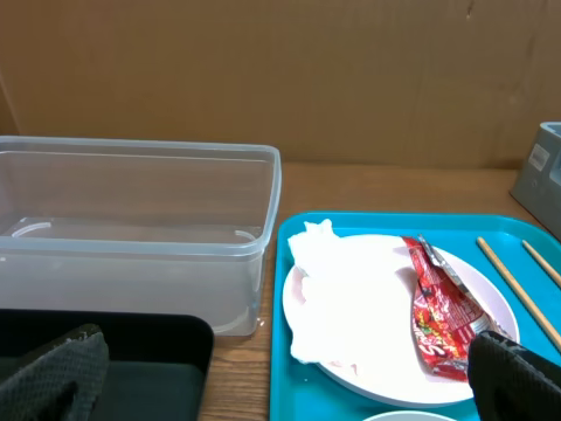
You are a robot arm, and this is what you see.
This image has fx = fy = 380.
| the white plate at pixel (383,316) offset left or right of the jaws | 8 centimetres to the right. |
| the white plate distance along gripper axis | 18 centimetres. |
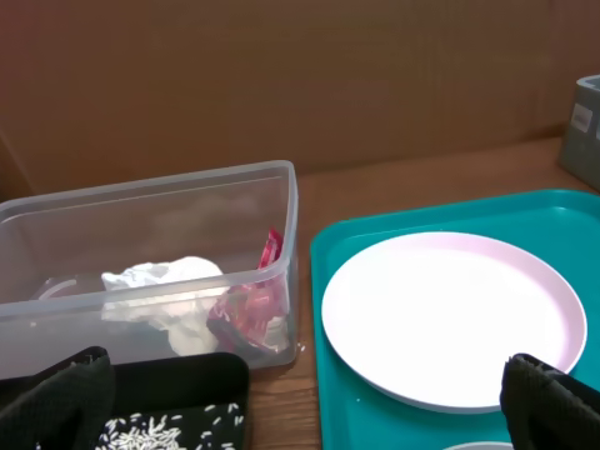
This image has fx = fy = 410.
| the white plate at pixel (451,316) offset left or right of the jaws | 11 centimetres to the right. |
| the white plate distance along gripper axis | 18 centimetres. |
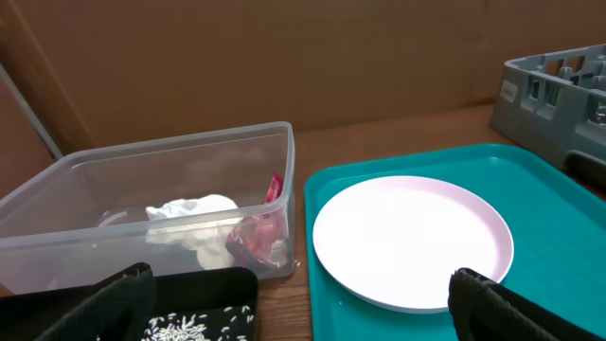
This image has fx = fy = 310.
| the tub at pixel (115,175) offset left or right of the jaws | 27 centimetres to the left. |
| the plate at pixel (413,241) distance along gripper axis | 18 centimetres. |
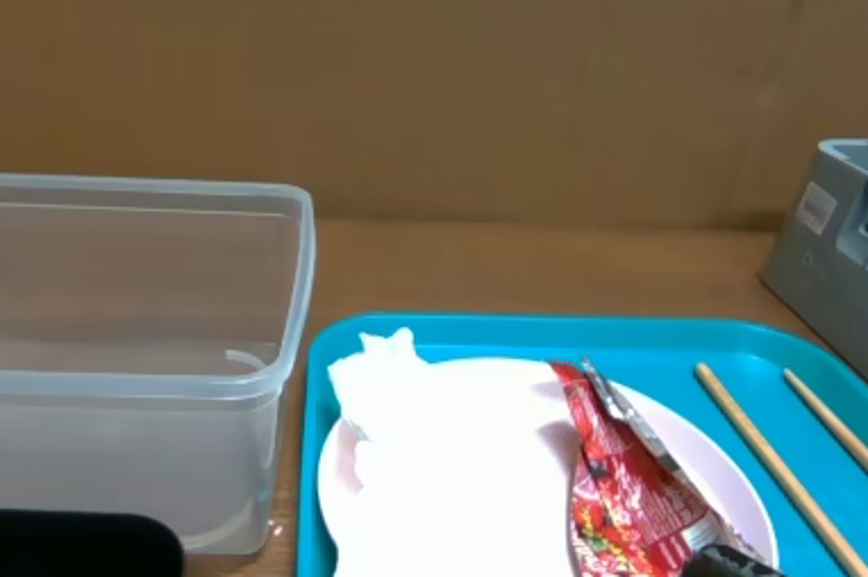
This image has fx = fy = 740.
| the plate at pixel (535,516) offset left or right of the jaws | 9 centimetres to the right. |
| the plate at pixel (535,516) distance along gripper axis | 18 centimetres. |
